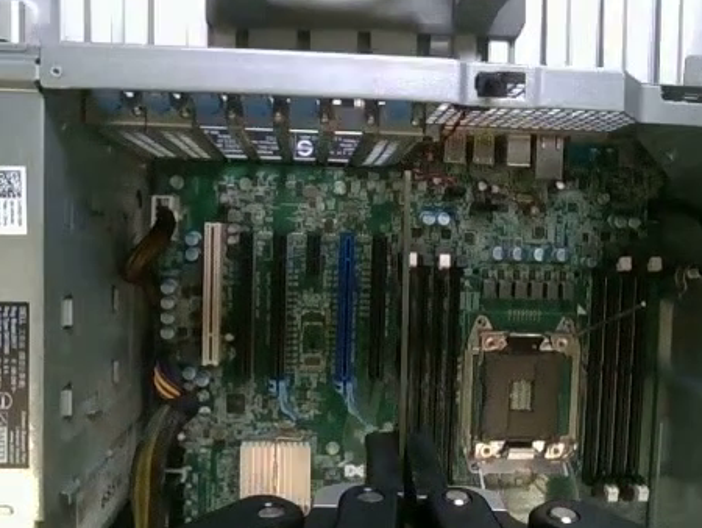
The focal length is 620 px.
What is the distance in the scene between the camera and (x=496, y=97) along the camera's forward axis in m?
0.241

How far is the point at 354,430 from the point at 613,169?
0.236m

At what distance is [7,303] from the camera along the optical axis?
0.231 m

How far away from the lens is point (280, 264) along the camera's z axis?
37.9 cm

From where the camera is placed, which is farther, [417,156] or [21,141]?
[417,156]

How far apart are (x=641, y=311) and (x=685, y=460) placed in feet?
0.311

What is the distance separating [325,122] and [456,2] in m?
0.175

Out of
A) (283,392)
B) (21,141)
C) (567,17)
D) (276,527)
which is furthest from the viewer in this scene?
(567,17)

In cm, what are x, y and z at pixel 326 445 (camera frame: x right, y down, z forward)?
(-1.5, 11.6, 38.8)

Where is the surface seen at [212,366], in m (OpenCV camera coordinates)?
(-0.086, 0.064, 0.381)

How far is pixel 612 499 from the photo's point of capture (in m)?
0.393

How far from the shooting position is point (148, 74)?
0.228 meters

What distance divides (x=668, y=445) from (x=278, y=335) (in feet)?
0.859

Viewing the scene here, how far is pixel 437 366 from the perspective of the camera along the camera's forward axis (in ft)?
1.283

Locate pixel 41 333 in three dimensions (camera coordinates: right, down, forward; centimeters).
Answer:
(-11.9, 2.7, 23.3)

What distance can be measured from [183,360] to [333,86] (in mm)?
215

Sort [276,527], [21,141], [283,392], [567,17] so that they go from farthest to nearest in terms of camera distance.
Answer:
[567,17]
[283,392]
[21,141]
[276,527]

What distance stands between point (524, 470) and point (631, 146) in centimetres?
22.1

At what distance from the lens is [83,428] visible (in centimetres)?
27.8

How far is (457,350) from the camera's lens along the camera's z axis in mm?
391

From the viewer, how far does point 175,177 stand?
377mm

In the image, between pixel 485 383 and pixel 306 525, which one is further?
pixel 485 383

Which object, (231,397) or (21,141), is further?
(231,397)
